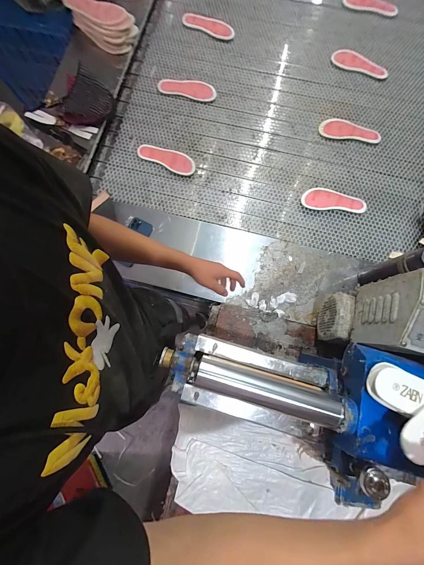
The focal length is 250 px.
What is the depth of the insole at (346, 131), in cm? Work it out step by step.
Endpoints: (318, 128), (380, 135)
Actual size ≈ 22.5 cm
Size in the image = √((380 − 318)² + (135 − 128)²) = 62 px
Distance = focal length × actual size / size in the image = 250 × 22.5 / 62 = 90.7 cm
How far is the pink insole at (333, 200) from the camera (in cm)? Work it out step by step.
Endpoints: (300, 199), (366, 204)
Actual size ≈ 22.7 cm
Size in the image = √((366 − 300)² + (204 − 199)²) = 66 px
Distance = focal length × actual size / size in the image = 250 × 22.7 / 66 = 86.0 cm
